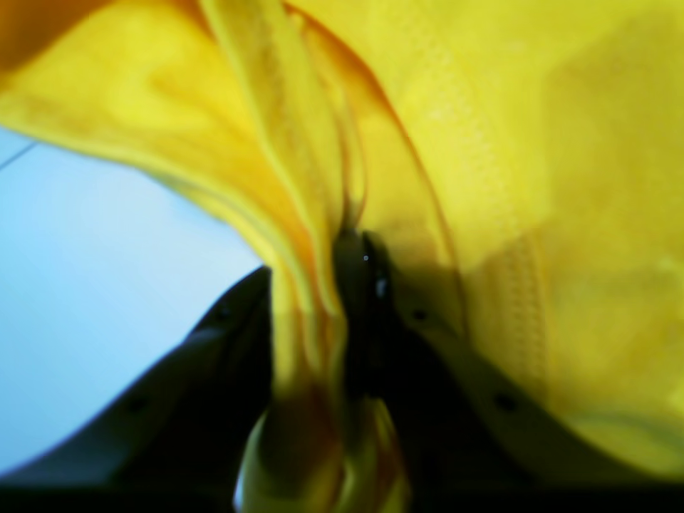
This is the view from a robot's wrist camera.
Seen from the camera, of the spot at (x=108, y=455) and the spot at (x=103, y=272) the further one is the spot at (x=103, y=272).
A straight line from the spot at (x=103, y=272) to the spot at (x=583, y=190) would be 19.5 cm long.
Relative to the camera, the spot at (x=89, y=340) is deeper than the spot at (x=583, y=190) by 9.9 cm.
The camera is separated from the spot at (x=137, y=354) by 18.7 cm.
